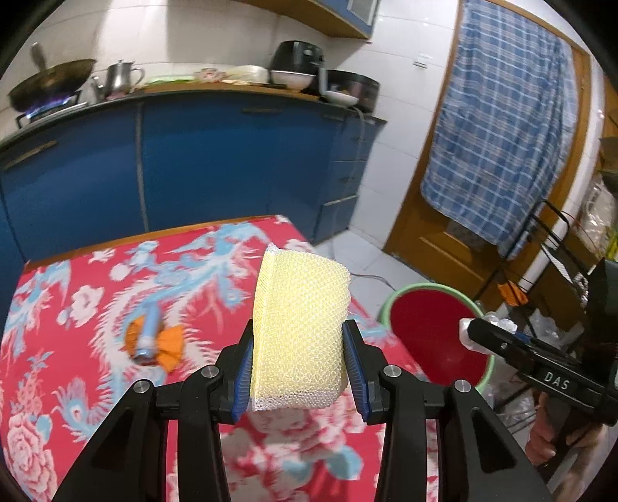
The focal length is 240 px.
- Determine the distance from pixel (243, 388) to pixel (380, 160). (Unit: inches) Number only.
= 57.2
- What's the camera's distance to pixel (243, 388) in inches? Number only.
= 3.1
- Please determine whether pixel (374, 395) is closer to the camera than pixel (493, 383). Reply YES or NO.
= YES.
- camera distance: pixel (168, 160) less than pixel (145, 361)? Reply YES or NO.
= NO.
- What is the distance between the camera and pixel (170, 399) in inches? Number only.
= 2.5
